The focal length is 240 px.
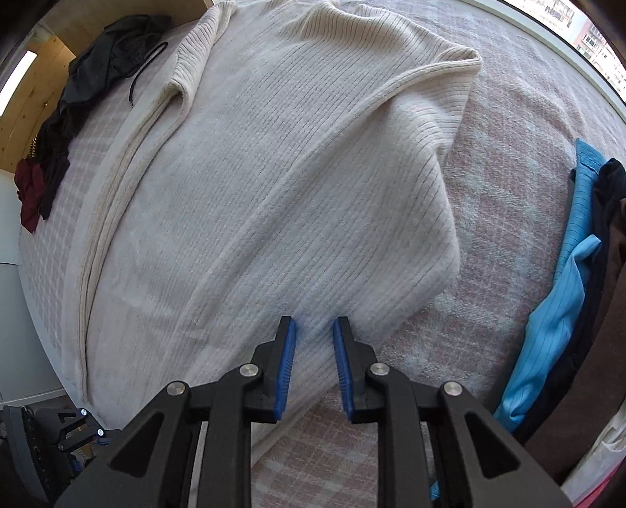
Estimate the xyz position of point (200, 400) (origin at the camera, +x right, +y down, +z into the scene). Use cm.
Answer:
(-3.7, 4.8, 6.3)

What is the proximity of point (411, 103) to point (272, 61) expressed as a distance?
0.356 ft

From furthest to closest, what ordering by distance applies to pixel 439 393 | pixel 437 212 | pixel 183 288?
pixel 183 288 > pixel 437 212 > pixel 439 393

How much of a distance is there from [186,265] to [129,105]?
0.917 feet

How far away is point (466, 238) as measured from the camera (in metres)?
0.119

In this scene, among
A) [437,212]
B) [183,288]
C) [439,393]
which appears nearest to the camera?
[439,393]

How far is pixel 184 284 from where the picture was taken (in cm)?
14.0

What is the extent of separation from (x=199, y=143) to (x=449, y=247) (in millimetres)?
168

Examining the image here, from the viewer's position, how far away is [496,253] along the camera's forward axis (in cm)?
11.4

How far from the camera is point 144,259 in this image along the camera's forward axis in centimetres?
15.2

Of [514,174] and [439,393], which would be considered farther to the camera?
[514,174]

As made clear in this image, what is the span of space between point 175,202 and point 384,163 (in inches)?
5.32

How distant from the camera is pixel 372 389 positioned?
0.068 m

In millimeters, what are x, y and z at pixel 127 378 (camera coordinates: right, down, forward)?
(-168, 111, 150)

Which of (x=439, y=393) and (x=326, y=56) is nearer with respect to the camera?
(x=439, y=393)

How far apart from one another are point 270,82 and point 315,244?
121 millimetres

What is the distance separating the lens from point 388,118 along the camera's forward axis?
0.366 ft

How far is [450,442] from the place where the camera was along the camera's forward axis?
0.042 metres

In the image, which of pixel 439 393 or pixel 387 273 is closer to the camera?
pixel 439 393

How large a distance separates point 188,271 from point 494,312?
0.190 metres

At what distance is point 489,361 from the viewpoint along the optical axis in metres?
0.111

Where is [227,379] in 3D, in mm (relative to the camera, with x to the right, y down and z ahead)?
(-29, 42, 70)

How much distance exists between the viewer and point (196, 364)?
138 millimetres
